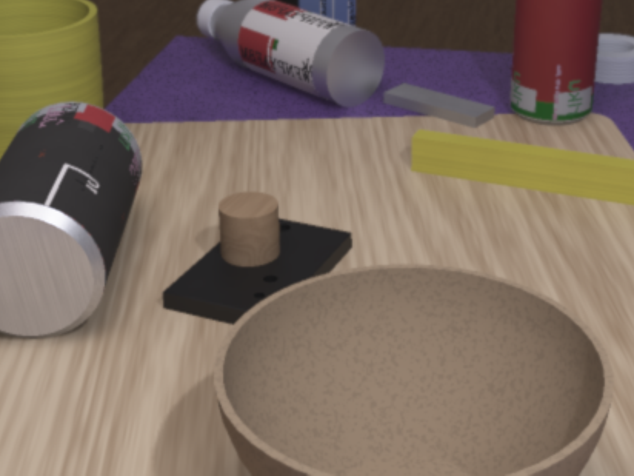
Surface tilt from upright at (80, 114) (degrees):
77°
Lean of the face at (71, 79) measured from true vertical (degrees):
2°
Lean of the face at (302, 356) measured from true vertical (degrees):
25°
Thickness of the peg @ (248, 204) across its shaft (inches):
1.1 inches
